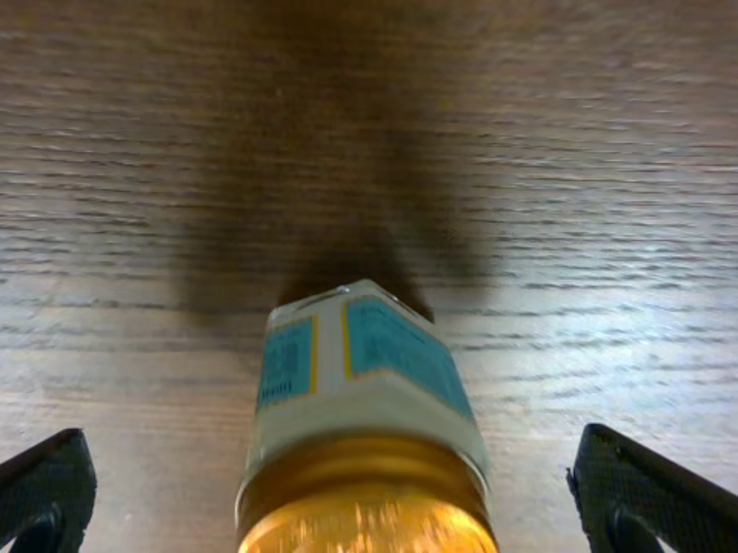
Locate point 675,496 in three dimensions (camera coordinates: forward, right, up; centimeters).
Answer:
(7.0, 4.2, -3.0)

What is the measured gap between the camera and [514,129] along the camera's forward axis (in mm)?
94

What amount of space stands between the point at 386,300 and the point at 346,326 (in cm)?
1.4

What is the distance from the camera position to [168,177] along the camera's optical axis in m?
0.093

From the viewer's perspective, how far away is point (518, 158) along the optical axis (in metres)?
0.097

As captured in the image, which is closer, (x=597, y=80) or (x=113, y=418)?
(x=597, y=80)

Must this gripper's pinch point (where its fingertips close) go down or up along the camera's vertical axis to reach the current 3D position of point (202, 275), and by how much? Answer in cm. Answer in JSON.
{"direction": "up", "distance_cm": 3.4}

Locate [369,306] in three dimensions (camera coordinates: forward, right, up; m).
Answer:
(0.096, 0.000, -0.006)

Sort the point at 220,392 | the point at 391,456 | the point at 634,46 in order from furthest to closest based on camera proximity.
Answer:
the point at 220,392, the point at 634,46, the point at 391,456

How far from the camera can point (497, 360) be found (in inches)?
4.74

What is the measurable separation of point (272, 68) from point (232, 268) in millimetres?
40

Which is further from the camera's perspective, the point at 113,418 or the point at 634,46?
the point at 113,418

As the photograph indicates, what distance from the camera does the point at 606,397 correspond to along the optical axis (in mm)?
129

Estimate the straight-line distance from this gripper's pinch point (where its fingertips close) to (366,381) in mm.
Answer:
25

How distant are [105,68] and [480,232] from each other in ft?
0.249

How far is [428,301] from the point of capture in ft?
0.363

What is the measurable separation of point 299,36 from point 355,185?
28mm

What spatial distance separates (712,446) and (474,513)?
0.108 meters

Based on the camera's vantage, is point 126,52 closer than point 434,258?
Yes

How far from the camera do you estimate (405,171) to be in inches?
3.77

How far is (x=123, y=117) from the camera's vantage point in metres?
0.087

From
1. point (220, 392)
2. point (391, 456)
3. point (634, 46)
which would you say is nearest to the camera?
point (391, 456)

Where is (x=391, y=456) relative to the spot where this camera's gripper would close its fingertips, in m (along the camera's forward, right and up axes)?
(-0.028, 0.010, 0.010)

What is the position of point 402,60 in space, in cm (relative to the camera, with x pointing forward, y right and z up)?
(8.6, 0.6, 3.7)

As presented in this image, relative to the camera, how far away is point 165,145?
9.0 cm

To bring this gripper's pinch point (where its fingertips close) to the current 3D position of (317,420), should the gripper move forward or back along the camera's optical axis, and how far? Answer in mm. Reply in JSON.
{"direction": "back", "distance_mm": 23}

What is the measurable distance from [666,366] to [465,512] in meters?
0.083
